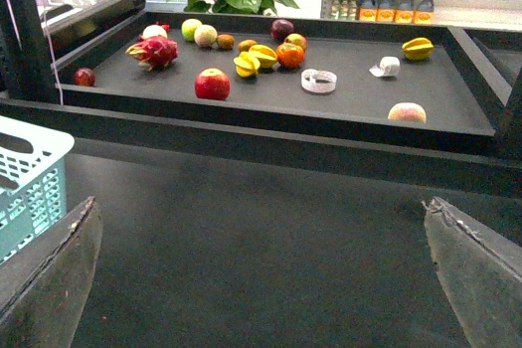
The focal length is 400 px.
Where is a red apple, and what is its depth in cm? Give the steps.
Location: (213, 84)
Endpoints: (194, 84), (230, 84)
Size in pixels = 230 − 194 = 36 px
Physical size ≈ 9.2 cm
Depth = focal length × physical size ÷ size in pixels = 400 × 9.2 ÷ 36 = 102.2 cm
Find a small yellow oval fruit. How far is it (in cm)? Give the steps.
Location: (418, 49)
Endpoints: (402, 49), (433, 49)
Size in pixels = 433 − 402 = 31 px
Physical size ≈ 9.6 cm
Depth = focal length × physical size ÷ size in pixels = 400 × 9.6 ÷ 31 = 123.9 cm
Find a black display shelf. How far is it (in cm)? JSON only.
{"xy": [351, 98], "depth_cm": 105.7}
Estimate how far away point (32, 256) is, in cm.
7.7
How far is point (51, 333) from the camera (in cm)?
7.6
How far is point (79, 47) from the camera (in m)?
1.238
